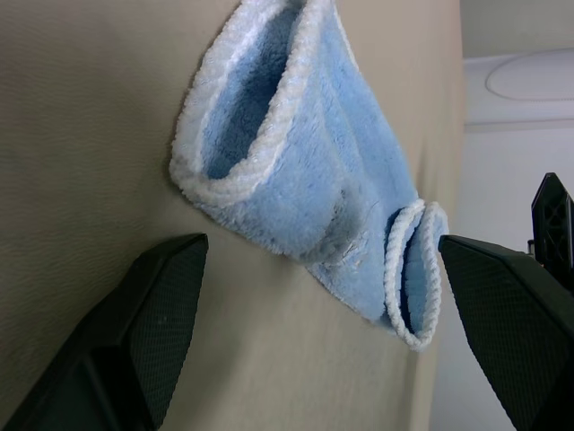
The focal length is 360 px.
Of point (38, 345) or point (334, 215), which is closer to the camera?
point (38, 345)

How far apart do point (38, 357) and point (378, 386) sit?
236 millimetres

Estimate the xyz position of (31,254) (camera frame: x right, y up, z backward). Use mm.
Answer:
(-47, -7, -64)

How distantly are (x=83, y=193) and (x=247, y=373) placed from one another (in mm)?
79

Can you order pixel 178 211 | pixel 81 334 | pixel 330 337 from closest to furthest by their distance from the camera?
pixel 81 334, pixel 178 211, pixel 330 337

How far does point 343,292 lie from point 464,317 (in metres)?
0.09

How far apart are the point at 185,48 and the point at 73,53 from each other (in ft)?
0.09

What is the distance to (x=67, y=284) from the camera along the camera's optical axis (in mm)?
69

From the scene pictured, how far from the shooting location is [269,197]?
9.5 cm

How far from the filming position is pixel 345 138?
143 mm

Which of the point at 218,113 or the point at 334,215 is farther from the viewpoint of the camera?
the point at 334,215

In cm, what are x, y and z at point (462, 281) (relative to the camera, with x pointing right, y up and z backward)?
(4.5, -1.7, -9.0)

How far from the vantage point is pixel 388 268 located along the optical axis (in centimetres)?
20.5

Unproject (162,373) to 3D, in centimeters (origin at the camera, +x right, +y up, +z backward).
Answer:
(-2.5, -3.1, -7.0)

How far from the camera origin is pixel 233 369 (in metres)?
0.11

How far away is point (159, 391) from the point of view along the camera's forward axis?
0.07 m

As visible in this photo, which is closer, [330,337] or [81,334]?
[81,334]

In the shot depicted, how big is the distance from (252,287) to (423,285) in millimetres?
143

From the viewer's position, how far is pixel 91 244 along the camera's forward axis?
0.238ft

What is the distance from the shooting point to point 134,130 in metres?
0.08

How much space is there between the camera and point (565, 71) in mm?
820

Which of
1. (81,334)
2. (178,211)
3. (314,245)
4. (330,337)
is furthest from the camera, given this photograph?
(330,337)

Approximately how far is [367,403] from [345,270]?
0.401ft
